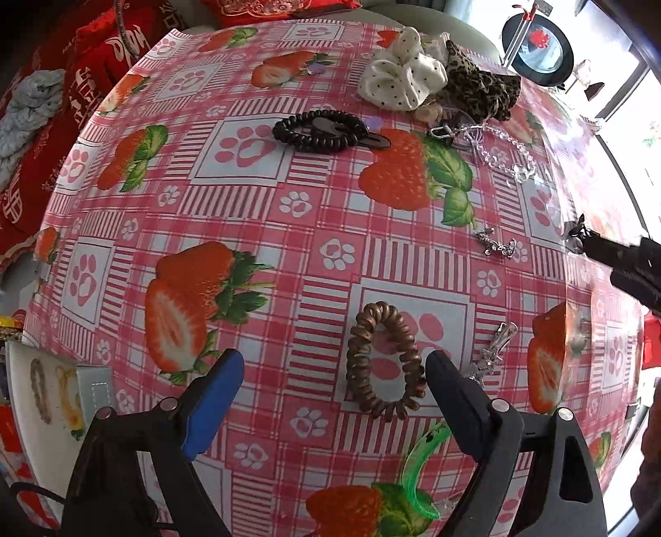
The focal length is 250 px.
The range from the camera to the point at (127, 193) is 15.2 centimetres.
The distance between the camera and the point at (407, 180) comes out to 15.6 centimetres.
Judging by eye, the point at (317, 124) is 15.3 centimetres from the camera.
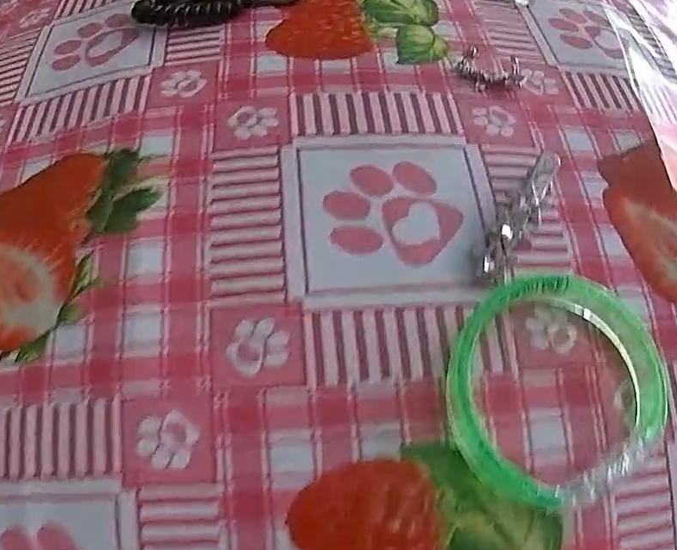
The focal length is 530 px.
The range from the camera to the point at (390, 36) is 23.6 centimetres.
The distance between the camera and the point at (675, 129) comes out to 22.5 centimetres.
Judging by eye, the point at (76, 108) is 21.3 centimetres from the camera.
